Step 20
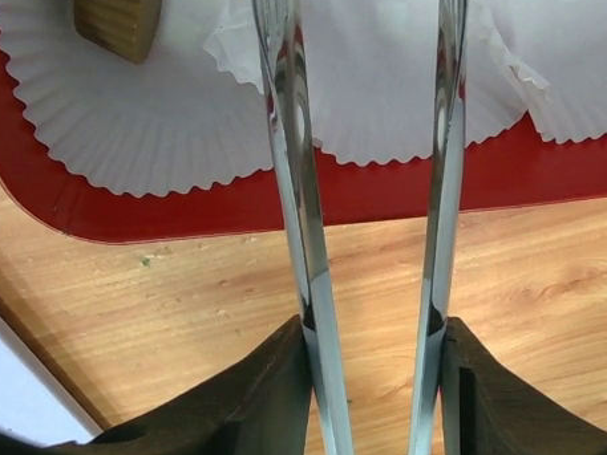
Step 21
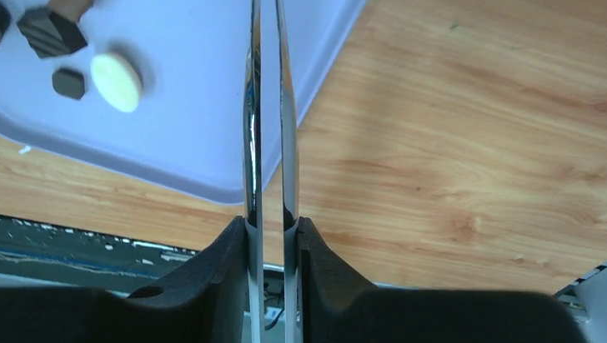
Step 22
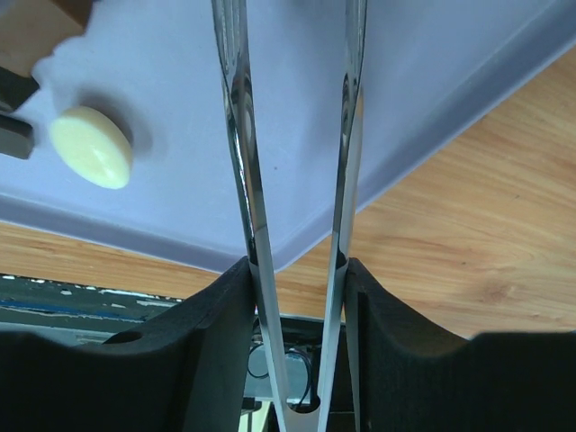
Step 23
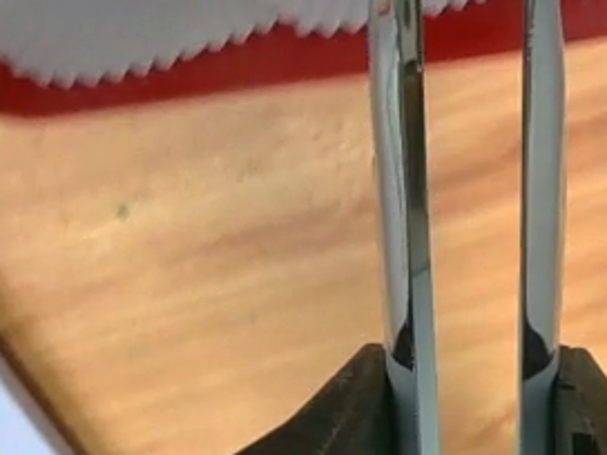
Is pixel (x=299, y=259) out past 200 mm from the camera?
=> yes
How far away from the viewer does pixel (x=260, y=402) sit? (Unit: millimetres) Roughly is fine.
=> 348 mm
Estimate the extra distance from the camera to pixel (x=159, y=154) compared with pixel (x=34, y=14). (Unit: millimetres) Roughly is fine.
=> 55 mm
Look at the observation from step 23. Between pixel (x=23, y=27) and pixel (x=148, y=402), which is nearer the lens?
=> pixel (x=23, y=27)
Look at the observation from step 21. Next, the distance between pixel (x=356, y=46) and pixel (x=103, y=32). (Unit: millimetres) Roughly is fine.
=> 154 mm
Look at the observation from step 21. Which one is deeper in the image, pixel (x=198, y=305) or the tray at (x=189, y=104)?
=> the tray at (x=189, y=104)
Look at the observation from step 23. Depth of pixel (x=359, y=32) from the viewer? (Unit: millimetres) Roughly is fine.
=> 216 mm
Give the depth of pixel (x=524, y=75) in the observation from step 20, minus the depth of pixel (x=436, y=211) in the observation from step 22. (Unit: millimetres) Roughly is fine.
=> -74 mm
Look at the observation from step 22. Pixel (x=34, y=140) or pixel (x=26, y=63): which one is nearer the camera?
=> pixel (x=26, y=63)
